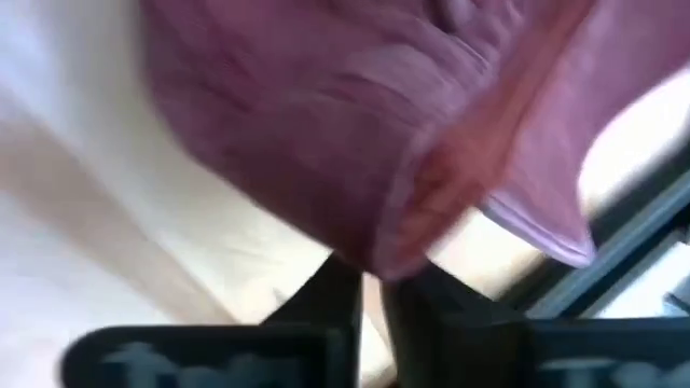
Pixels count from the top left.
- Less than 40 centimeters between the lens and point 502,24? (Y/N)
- Y
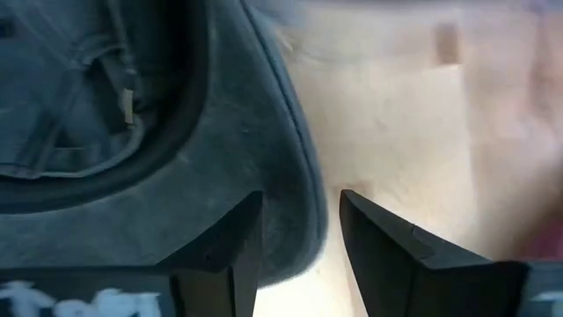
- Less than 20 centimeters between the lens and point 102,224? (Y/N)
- Y
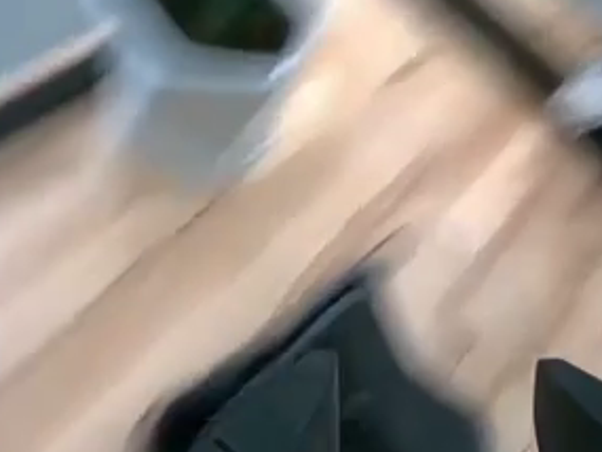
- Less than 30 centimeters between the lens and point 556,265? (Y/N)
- N
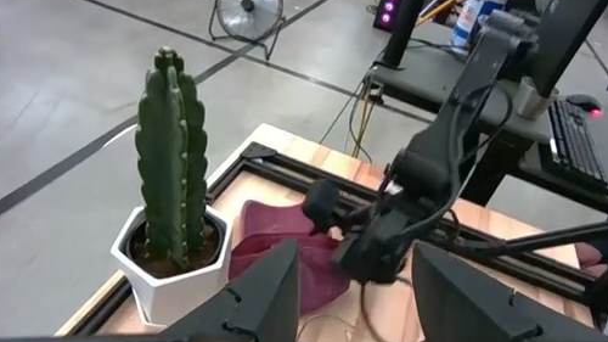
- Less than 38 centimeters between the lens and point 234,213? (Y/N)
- N
